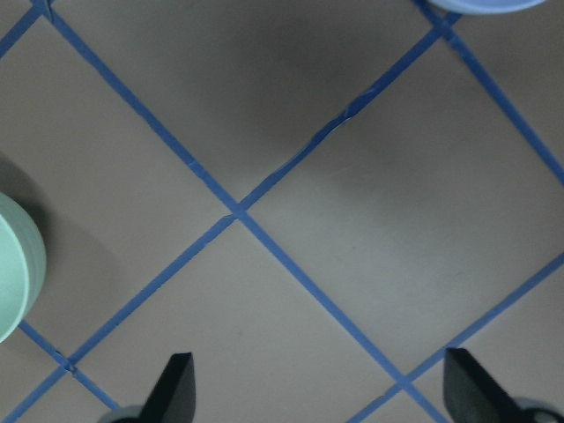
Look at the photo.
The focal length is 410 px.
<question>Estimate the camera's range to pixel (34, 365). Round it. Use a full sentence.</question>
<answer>Along the camera's viewing axis, pixel (34, 365) is 0.39 meters out.</answer>
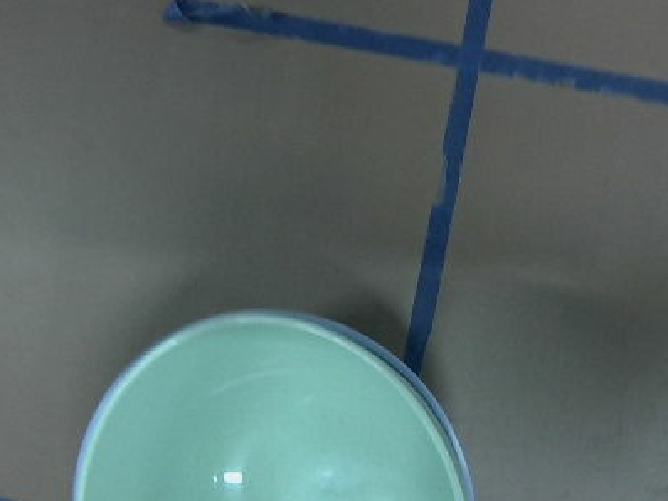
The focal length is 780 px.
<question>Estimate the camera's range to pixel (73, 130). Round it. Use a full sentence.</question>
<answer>Along the camera's viewing axis, pixel (73, 130) is 0.38 meters out.</answer>
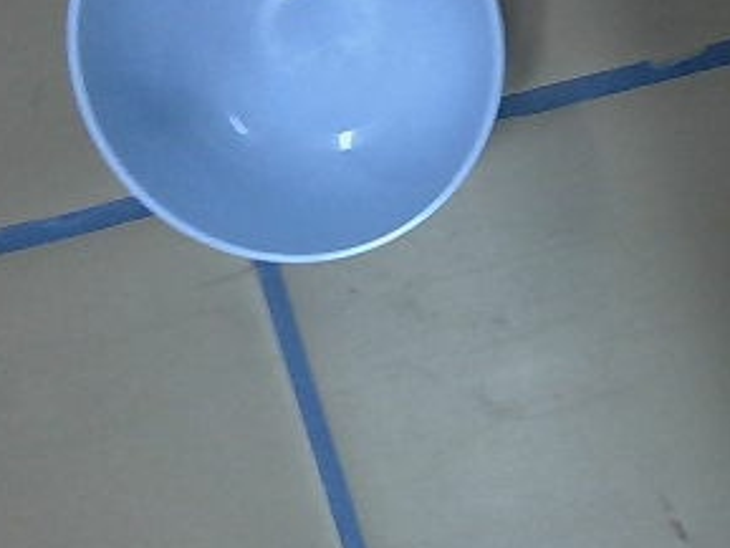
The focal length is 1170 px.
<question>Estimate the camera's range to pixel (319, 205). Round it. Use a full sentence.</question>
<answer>Along the camera's viewing axis, pixel (319, 205) is 0.45 meters out.</answer>
